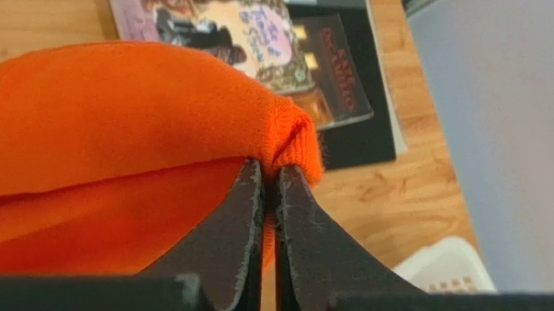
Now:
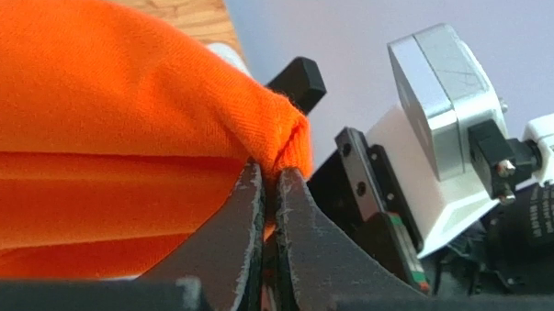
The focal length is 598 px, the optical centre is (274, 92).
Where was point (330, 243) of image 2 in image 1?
on the gripper
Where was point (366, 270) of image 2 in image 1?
on the gripper
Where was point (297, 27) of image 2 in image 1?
[539, 209]
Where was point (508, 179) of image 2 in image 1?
moved
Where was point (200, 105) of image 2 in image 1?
moved
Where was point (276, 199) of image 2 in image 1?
on the gripper
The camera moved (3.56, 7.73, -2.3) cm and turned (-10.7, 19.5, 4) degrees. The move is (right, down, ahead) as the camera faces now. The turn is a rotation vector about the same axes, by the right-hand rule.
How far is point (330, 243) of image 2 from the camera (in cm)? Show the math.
Same point in image 1: it moves with the camera, so can't triangulate
Depth ≈ 9.1 cm
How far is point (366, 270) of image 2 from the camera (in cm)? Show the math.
Same point in image 1: it moves with the camera, so can't triangulate
Depth ≈ 8.2 cm
